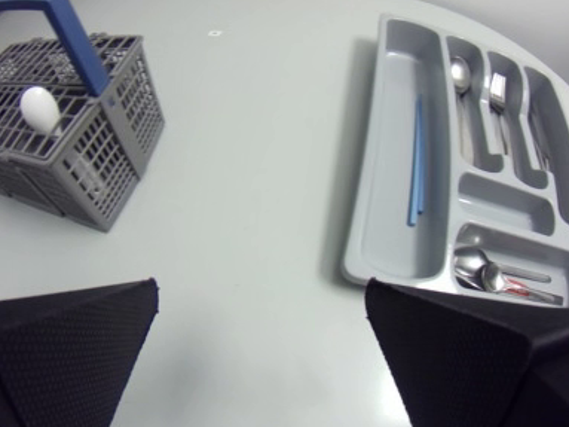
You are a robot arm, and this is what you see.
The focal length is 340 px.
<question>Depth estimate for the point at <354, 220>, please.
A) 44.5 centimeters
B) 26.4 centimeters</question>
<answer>B</answer>
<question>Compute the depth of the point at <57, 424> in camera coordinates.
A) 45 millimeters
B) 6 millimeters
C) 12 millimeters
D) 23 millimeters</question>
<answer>A</answer>
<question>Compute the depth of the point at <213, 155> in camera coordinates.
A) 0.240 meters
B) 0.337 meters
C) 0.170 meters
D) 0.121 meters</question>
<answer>B</answer>
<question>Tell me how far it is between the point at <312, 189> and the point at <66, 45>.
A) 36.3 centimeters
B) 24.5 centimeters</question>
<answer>B</answer>
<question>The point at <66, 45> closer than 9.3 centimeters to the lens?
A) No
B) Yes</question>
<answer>A</answer>
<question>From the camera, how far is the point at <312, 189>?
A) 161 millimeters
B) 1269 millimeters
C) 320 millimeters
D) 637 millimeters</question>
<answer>C</answer>
